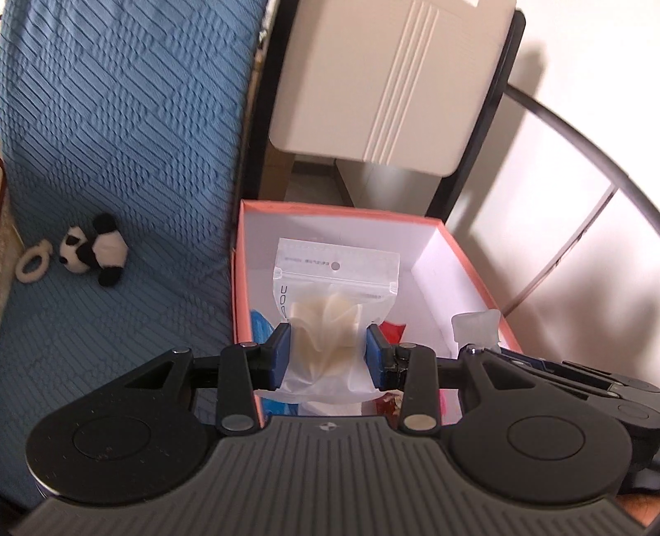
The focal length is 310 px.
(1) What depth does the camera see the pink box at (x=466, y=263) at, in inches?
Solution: That's 15.9 in.
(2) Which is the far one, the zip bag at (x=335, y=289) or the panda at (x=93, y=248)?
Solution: Probably the panda.
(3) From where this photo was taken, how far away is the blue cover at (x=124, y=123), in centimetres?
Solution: Its depth is about 27.1 cm.
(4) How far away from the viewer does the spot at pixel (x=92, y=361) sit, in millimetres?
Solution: 267 mm from the camera.
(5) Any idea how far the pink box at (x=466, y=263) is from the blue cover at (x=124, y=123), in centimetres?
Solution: Just about 47.3 cm.
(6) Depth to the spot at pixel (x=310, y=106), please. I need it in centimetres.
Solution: Around 32.6 cm.
